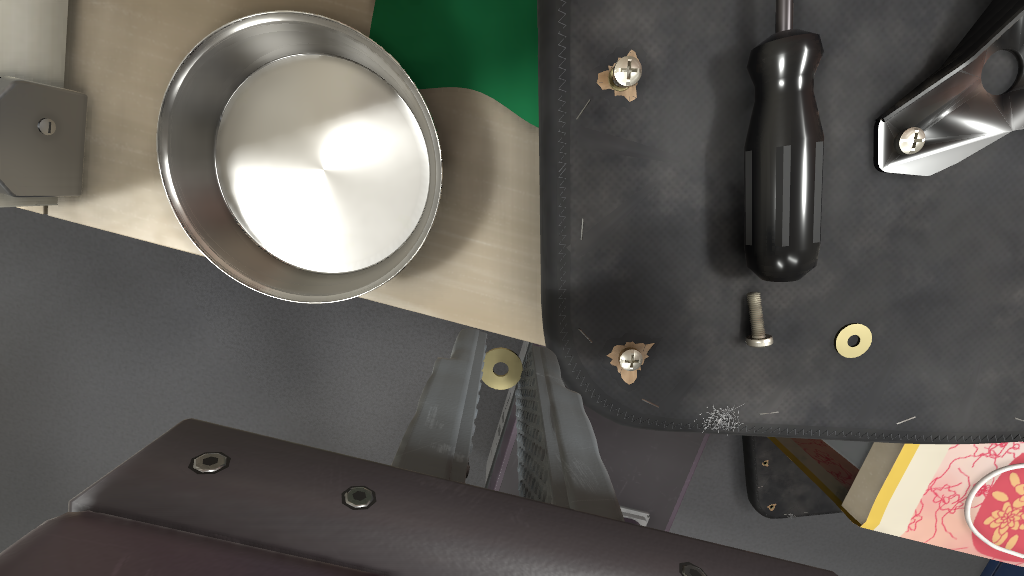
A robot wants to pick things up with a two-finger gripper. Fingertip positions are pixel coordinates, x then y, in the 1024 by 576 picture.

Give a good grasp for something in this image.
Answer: [[728, 318], [784, 322]]

